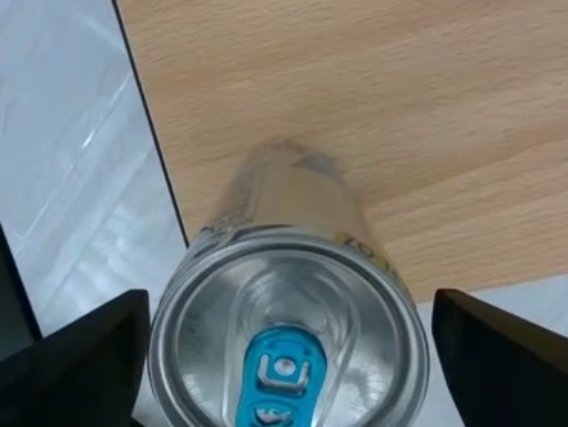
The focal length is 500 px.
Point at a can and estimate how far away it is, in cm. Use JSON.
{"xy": [289, 355], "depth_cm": 10.0}
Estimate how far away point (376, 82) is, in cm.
19.8
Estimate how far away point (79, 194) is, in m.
0.277
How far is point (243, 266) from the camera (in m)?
0.104
